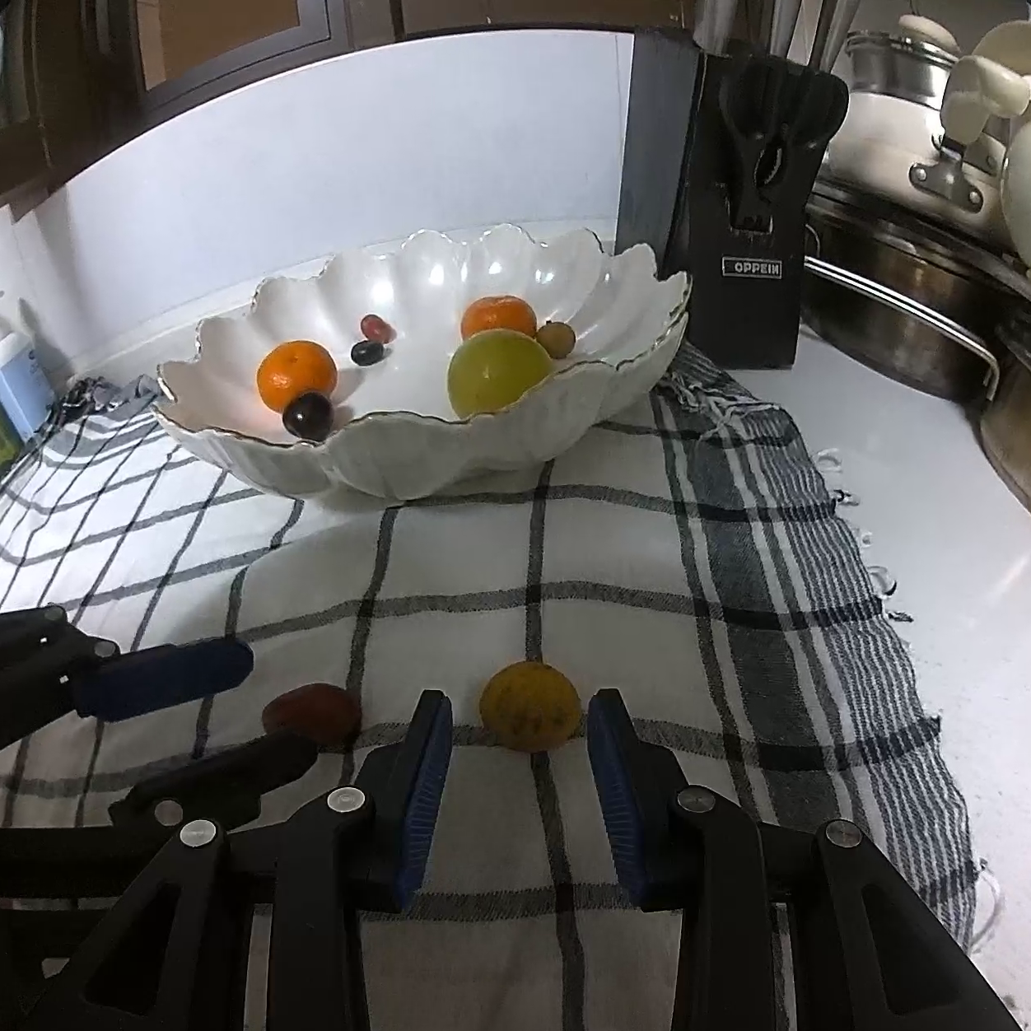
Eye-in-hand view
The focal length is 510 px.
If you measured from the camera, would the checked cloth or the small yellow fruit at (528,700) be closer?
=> small yellow fruit
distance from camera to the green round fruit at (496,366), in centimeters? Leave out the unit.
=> 20.0
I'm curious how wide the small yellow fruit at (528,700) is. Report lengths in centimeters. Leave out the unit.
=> 2.5
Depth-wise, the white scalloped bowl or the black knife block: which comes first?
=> white scalloped bowl
